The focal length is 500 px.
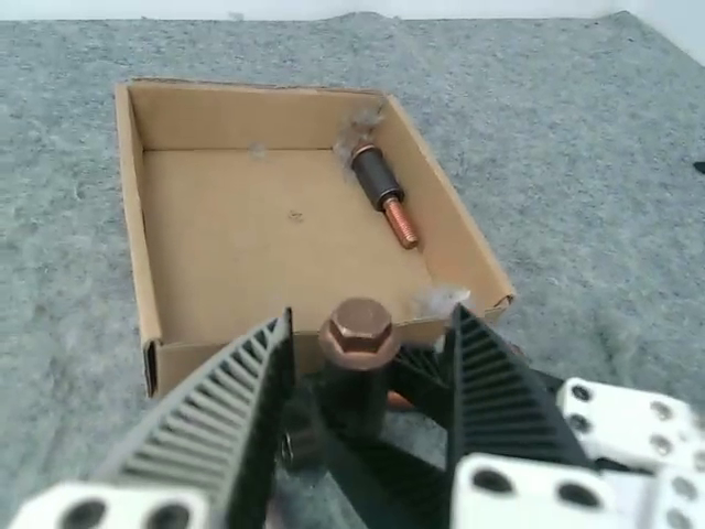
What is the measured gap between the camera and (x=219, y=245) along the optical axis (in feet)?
0.831

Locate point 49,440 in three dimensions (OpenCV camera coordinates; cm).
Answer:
(-10.5, 5.9, 17.2)

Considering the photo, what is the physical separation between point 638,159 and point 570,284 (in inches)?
6.52

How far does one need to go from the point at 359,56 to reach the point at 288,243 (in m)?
0.222

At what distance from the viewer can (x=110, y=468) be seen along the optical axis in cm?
7.8

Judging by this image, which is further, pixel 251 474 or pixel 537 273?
pixel 537 273

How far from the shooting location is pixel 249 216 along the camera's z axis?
269 millimetres

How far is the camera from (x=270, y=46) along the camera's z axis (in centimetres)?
39.1

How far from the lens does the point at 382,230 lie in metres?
0.283

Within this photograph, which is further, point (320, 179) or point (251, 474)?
point (320, 179)

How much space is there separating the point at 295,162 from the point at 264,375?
0.714ft

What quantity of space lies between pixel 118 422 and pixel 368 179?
0.584 feet

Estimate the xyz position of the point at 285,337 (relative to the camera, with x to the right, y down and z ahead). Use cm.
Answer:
(-1.6, 1.7, 12.1)

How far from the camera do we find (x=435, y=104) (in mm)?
391

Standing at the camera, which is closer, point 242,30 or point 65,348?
point 65,348

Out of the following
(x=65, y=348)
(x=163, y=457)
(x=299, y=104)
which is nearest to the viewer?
(x=163, y=457)

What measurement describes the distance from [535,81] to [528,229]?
19.1 centimetres

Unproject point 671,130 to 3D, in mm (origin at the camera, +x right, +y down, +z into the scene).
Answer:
(275, -119, 429)

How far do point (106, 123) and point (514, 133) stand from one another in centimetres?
28.6

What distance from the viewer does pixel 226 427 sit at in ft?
0.294

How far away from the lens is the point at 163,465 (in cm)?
8.0

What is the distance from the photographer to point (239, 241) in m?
0.257

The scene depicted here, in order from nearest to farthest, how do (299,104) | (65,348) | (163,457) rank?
(163,457), (65,348), (299,104)
